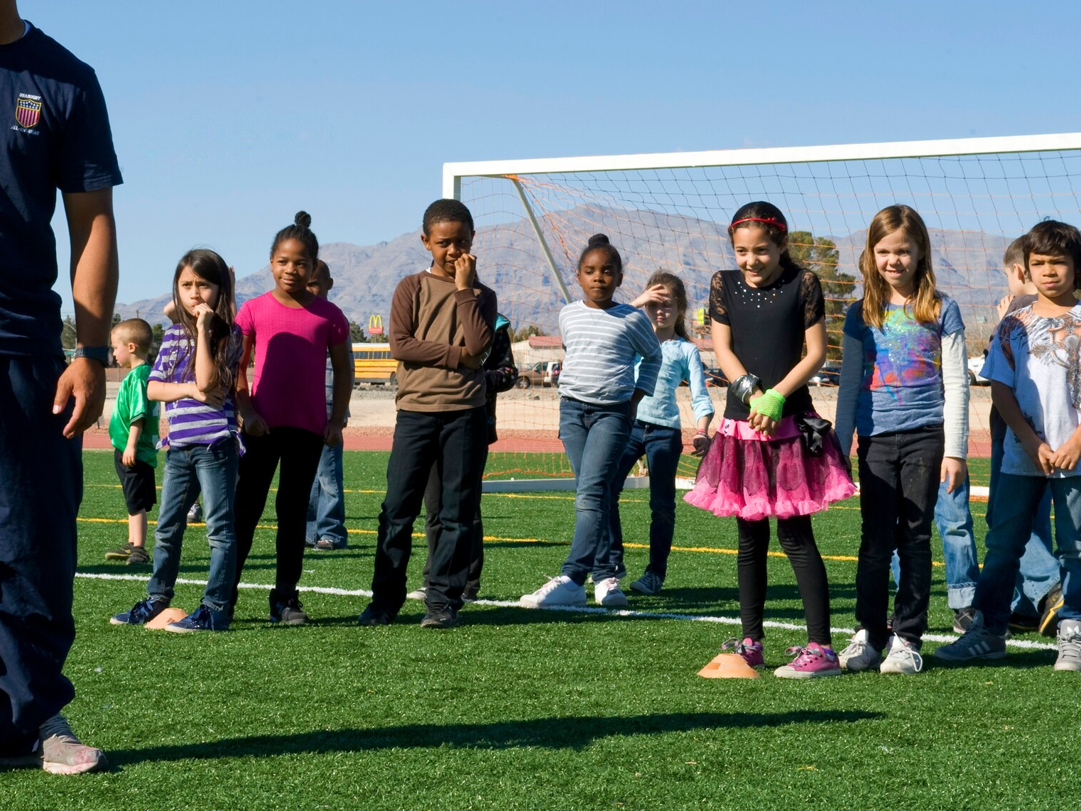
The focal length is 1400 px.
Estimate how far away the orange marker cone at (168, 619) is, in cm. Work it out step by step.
Edges: (145, 629), (180, 608)
True size ~ 17.6 cm
Size in pixels = sqrt((180 - 145)**2 + (629 - 608)**2) = 41 px
Distance from the camera = focal length * true size / size in pixels = 1400 * 17.6 / 41 = 601.0 cm
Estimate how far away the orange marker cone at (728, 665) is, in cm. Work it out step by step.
Edges: (697, 672), (757, 672)
True size ~ 21.8 cm
Size in pixels = 757 - 697 = 60 px
Distance from the camera = focal length * true size / size in pixels = 1400 * 21.8 / 60 = 508.7 cm
